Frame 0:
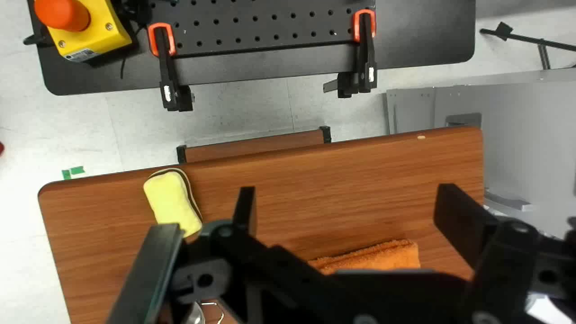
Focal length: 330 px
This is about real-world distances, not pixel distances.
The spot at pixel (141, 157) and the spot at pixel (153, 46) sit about 0.77m from each other.
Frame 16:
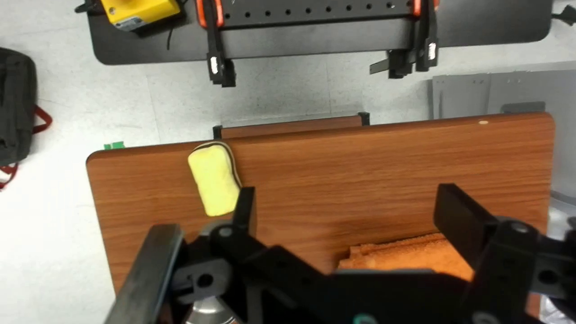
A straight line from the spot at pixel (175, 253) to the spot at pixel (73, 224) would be 1.37m long.
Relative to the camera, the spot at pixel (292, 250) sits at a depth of 0.44m.
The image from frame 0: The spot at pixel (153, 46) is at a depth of 0.44m.
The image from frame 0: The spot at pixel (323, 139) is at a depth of 1.12m.
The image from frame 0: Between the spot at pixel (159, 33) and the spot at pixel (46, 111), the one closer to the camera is the spot at pixel (159, 33).
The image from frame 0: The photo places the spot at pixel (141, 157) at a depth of 1.13m.
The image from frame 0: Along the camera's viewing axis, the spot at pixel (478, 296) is 0.08m out.
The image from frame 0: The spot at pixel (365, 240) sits 0.47m from the camera.
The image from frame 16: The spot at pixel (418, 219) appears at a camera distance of 0.44m.
